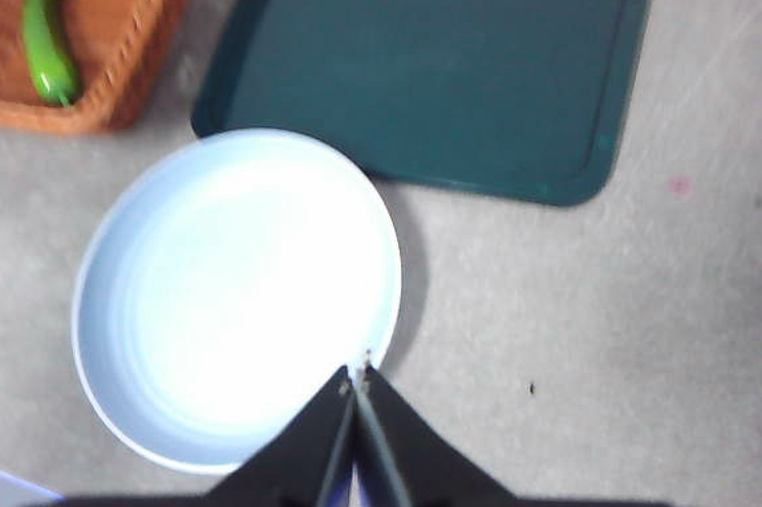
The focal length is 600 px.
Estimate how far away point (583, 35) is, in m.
0.354
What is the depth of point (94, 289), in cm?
37.0
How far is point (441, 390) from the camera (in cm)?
31.5
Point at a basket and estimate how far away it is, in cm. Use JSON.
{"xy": [118, 88], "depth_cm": 37.0}
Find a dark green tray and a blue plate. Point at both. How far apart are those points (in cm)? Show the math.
Dark green tray: pixel (432, 68), depth ≈ 37.3 cm
Blue plate: pixel (100, 279), depth ≈ 37.4 cm
Offset in the image plane ≈ 24.5 cm
Depth offset = 37.4 - 37.3 = 0.1 cm
Total distance = √(offset in the image plane² + depth offset²) = √(24.5² + 0.1²) = 24.5 cm
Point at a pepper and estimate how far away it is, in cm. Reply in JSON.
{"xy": [45, 28], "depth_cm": 43.0}
